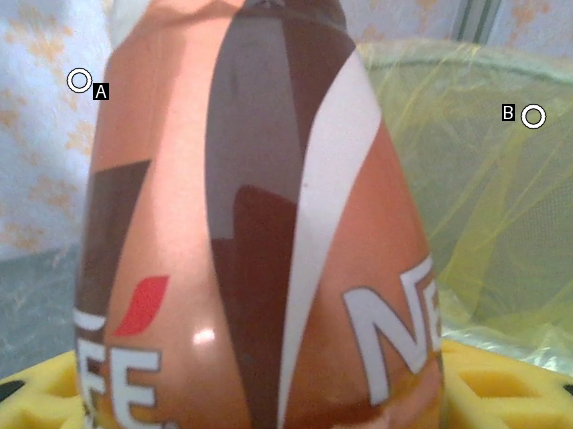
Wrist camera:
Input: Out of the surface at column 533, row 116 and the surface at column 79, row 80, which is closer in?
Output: the surface at column 533, row 116
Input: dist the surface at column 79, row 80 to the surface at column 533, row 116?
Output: about 44.3 cm
